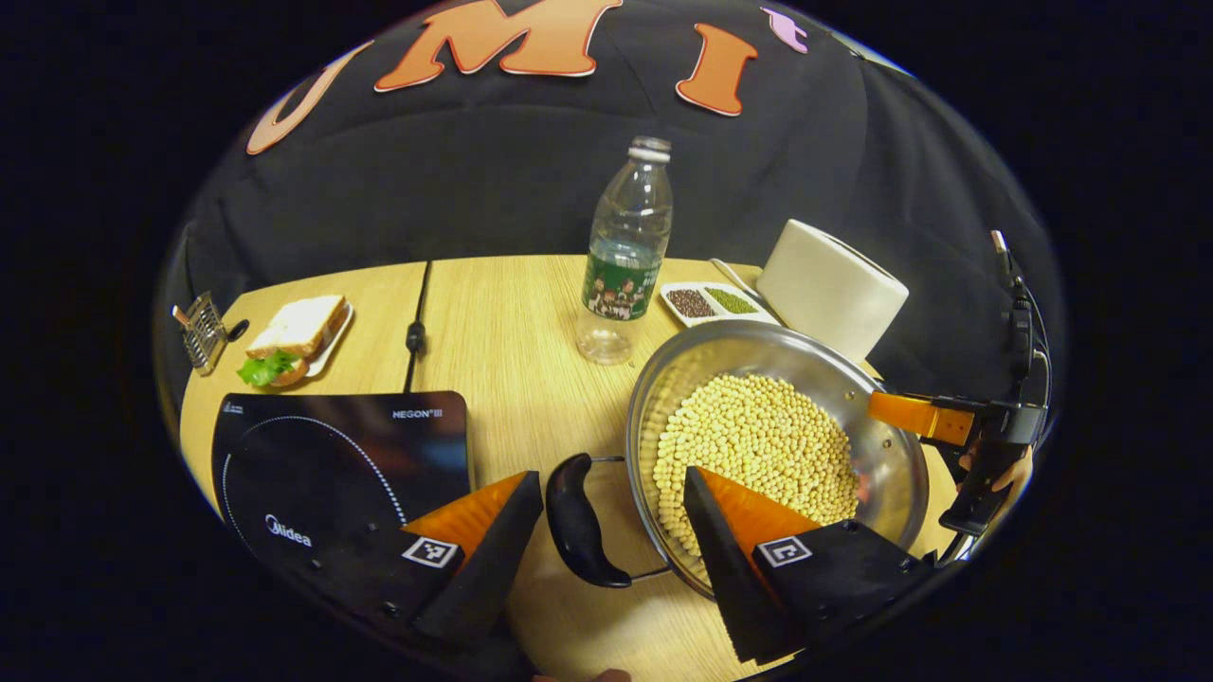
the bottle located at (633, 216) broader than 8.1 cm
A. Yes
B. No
B.
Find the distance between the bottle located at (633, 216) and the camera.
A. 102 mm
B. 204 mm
B.
